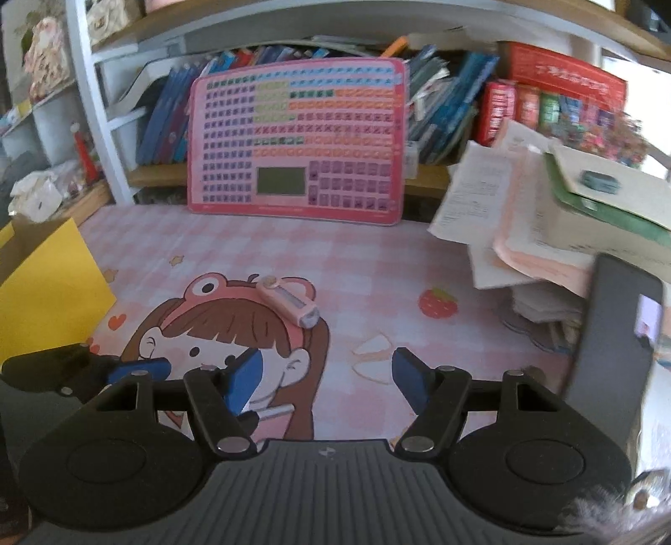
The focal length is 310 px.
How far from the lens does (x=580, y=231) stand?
175mm

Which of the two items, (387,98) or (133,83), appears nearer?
(387,98)

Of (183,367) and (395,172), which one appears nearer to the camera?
(183,367)

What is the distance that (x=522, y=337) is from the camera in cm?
23.8

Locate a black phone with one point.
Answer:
(617, 335)

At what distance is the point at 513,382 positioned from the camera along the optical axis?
0.246ft

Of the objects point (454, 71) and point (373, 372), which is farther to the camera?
point (454, 71)

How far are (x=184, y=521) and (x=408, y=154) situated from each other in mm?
402

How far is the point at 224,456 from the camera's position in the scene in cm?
5.2

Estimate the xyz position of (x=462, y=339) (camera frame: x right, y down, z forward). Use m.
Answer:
(0.117, 0.052, 0.246)

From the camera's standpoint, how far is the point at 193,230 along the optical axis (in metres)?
0.410

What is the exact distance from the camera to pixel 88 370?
14.3cm

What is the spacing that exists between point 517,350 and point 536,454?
22.3cm

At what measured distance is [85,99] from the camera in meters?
0.370

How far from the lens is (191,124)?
1.315 ft

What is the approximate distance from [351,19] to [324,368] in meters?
0.565

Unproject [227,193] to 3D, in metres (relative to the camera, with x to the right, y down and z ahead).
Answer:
(-0.140, -0.122, 0.420)

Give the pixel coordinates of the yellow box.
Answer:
[45,289]

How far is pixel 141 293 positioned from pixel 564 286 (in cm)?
40.9

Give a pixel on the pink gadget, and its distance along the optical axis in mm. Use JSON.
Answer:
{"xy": [289, 305], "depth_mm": 271}

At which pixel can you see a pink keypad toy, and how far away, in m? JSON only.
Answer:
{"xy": [297, 138], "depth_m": 0.372}
